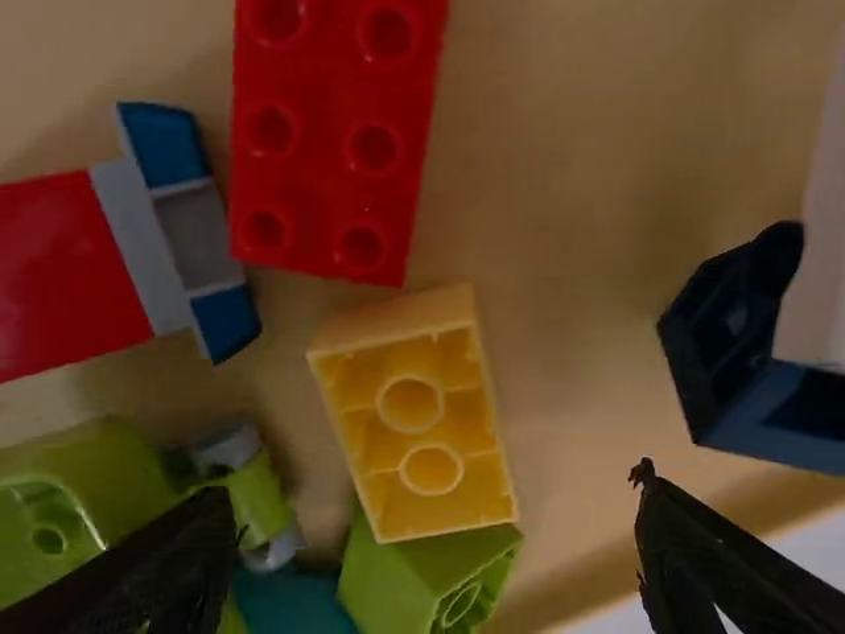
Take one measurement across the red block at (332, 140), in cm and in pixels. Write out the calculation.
Actual span: about 3.1 cm
Opposite edges: (232, 137), (425, 143)
Span in the image = sqrt((425 - 232)^2 + (143 - 137)^2) = 193 px
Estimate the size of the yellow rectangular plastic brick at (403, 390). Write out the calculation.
Actual span: about 5.0 cm
Opposite edges: (385, 302), (433, 534)
Span in the image = sqrt((433 - 385)^2 + (534 - 302)^2) = 237 px
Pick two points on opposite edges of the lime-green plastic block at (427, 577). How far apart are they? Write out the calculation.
Actual span: about 4.1 cm
Opposite edges: (342, 571), (503, 584)
Span in the image = sqrt((503 - 342)^2 + (584 - 571)^2) = 162 px
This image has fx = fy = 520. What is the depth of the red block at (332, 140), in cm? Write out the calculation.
Distance = focal length * actual span / span in the image = 520 * 3.1 / 193 = 8.4 cm
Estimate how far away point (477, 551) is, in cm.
12.4
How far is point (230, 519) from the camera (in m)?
0.094
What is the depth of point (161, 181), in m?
0.090
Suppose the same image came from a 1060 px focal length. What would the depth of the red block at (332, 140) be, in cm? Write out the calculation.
Distance = focal length * actual span / span in the image = 1060 * 3.1 / 193 = 17.0 cm
